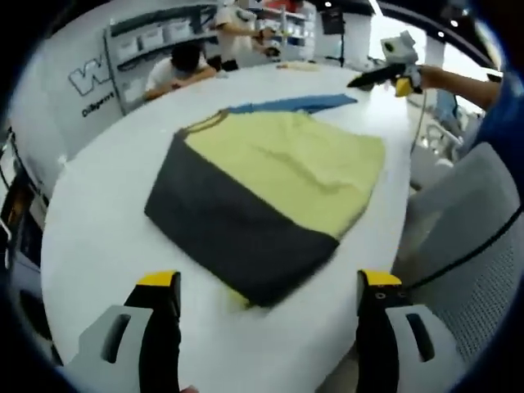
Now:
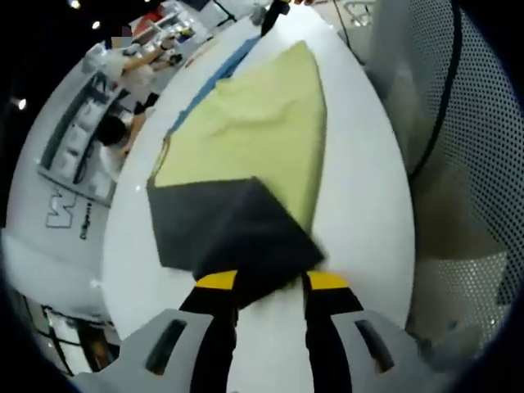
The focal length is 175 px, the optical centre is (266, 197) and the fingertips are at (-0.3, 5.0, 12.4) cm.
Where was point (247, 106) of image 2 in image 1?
[311, 153]
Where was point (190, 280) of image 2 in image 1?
[160, 251]
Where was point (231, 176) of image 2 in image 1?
[263, 197]
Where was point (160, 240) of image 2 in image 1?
[157, 191]
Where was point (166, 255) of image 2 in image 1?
[154, 208]
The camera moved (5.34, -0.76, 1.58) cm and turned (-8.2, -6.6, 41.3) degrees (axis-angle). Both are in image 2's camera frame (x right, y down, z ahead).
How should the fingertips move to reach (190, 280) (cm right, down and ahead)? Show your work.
Match in image 1: (160, 251)
Lens distortion: too large to triangulate
Depth ≈ 19.6 cm
Right of the camera ≈ -10.0 cm
Down from the camera ≈ 11.0 cm
From the fingertips = (right, down, depth) − fingertips = (-10.0, 11.0, 19.6) − (-0.3, 5.0, 12.4) = (-9.7, 6.0, 7.2) cm
Would closing now pinch that exact spot? no
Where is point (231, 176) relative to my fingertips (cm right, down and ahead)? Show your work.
Match in image 1: (263, 197)
Lens distortion: small
Corrected for the turn = (263, 197) rotated by (8.2, 6.6, -41.3) degrees = (274, 169)
Disparity in x = 274 − 231 = 43 px
Pixels from centre = 274 − 266 = 8 px
Depth = (focal length × move right − pixels from centre × move ahead) ÷ disparity = (175 × 5.34 − 8 × 1.58) ÷ 43 = (934.5 − 12.64) ÷ 43 = 921.86 ÷ 43 = 21.4 cm
Right of the camera = (x − centre x) × depth ÷ focal length = (231 − 266) × 21.4 ÷ 175 = -4.3 cm
Down from the camera = (y − centre y) × depth ÷ focal length = (176 − 197) × 21.4 ÷ 175 = -2.6 cm
From the fingertips = (right, down, depth) − fingertips = (-4.3, -2.6, 21.4) − (-0.3, 5.0, 12.4) = (-4.0, -7.6, 9.0) cm
Would closing now pinch that exact spot? no
